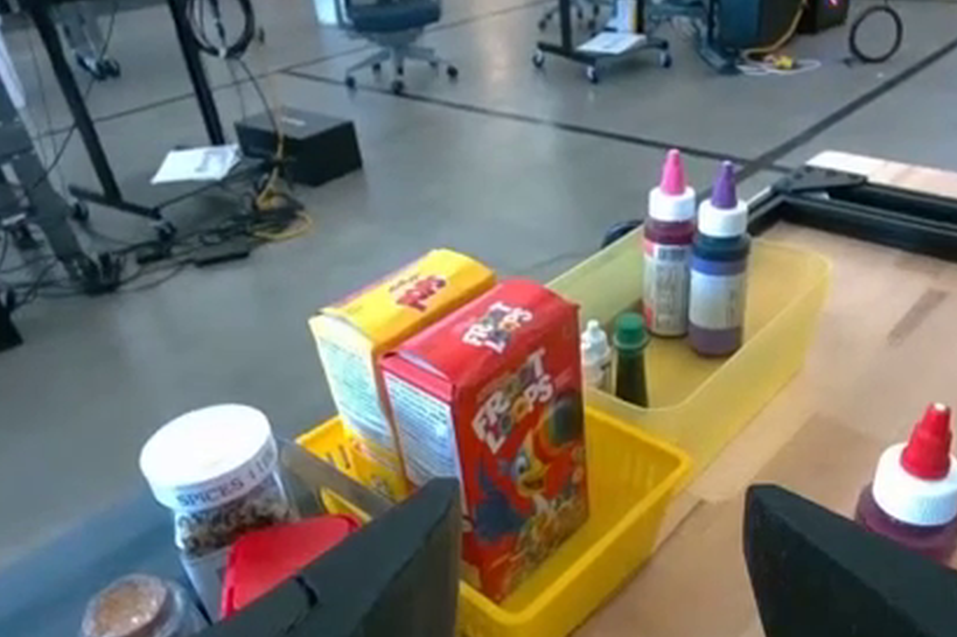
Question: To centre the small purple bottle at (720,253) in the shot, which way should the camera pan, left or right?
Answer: right

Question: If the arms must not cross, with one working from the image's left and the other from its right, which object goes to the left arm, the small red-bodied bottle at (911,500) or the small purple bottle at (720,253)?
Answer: the small purple bottle

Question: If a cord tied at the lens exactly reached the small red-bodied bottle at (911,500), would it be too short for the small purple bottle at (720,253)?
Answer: yes

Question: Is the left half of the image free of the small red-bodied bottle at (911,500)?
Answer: yes

